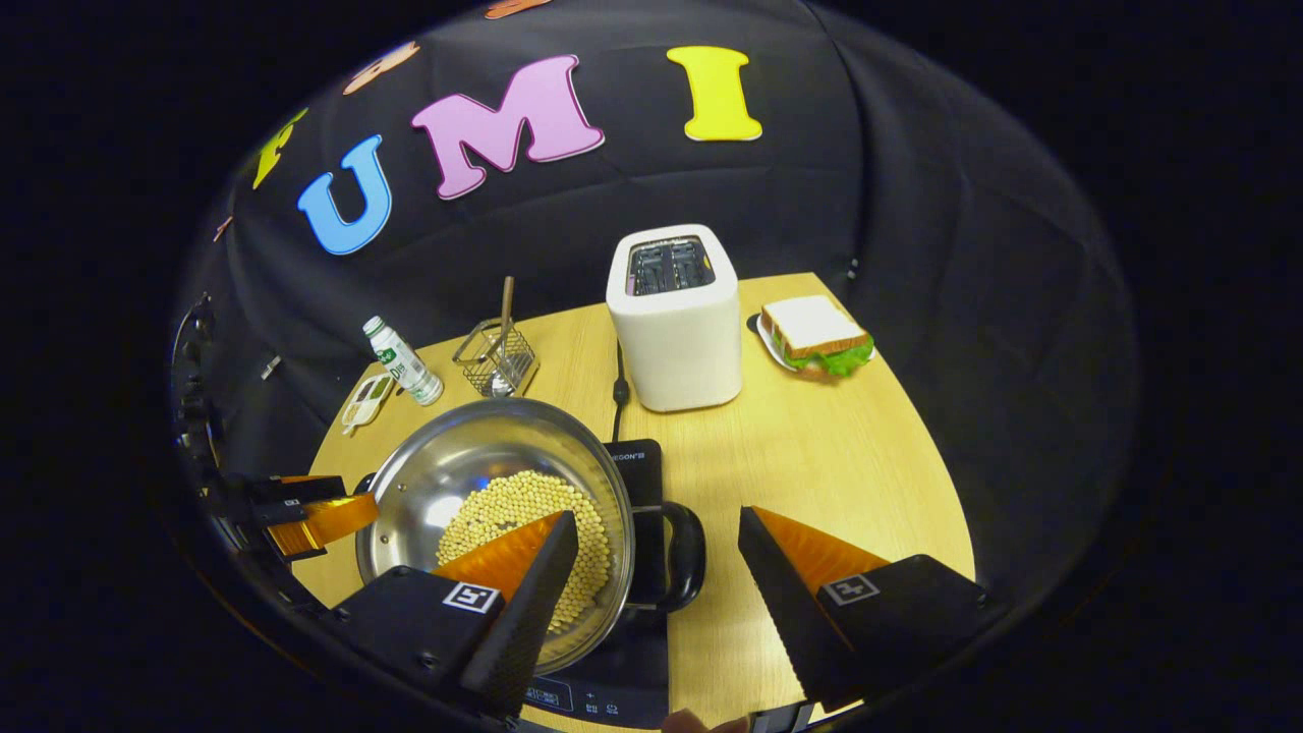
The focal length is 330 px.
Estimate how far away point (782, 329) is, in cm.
37.8
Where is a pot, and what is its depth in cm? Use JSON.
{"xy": [491, 439], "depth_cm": 26.1}
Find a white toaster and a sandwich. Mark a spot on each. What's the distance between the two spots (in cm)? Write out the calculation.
White toaster: pixel (672, 283), depth: about 29.6 cm
Sandwich: pixel (820, 339), depth: about 34.2 cm
Offset in the image plane: about 18.2 cm
Depth offset = 34.2 - 29.6 = 4.6 cm
Distance = sqrt(offset in the image plane^2 + depth offset^2) = sqrt(18.2^2 + 4.6^2) = 18.8 cm
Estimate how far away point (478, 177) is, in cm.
49.5
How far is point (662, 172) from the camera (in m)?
0.544
